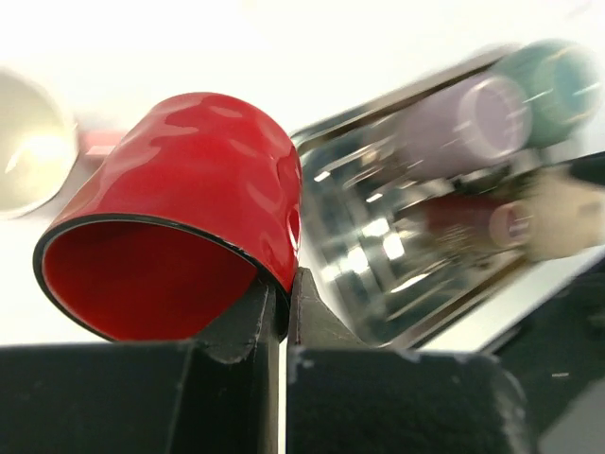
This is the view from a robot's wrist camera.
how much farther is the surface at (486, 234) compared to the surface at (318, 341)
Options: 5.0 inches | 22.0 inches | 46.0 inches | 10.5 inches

10.5 inches

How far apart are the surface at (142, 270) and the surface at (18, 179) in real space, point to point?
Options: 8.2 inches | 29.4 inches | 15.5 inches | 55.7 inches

8.2 inches

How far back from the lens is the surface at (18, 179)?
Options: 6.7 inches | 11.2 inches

11.2 inches

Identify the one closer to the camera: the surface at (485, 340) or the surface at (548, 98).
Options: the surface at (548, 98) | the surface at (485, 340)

the surface at (548, 98)

